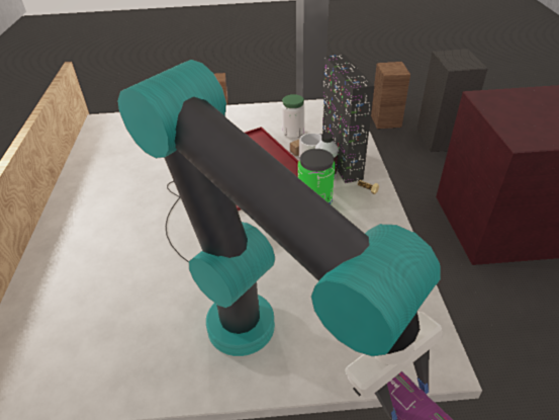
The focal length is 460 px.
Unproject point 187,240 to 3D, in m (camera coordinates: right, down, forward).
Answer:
(-0.216, 0.071, 1.079)

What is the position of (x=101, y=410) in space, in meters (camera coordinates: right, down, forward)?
(-0.301, 0.339, 0.772)

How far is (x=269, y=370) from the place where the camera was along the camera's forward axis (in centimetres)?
82.0

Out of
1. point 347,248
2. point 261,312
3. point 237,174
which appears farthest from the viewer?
point 261,312

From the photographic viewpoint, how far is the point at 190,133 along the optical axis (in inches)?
22.75

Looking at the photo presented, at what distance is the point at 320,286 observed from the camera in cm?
47.9

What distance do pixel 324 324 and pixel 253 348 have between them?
0.357 metres

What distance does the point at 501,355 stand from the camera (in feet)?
5.917

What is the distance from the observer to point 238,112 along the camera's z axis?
5.021ft

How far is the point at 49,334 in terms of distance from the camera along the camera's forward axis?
890mm

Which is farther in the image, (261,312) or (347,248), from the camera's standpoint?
(261,312)

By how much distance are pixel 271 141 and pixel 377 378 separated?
94.3 centimetres

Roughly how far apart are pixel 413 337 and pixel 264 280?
497mm

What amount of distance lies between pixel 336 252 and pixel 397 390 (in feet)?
0.914

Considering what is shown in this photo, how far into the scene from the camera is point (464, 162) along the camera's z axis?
2.165 metres

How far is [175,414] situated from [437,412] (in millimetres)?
420

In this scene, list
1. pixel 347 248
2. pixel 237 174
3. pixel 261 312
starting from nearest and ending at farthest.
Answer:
pixel 347 248 < pixel 237 174 < pixel 261 312

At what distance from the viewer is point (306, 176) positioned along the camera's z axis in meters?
1.080

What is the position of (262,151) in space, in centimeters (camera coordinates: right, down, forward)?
(-2.1, -7.2, 56.5)

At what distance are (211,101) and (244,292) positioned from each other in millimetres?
310

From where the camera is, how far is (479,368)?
1.764 metres
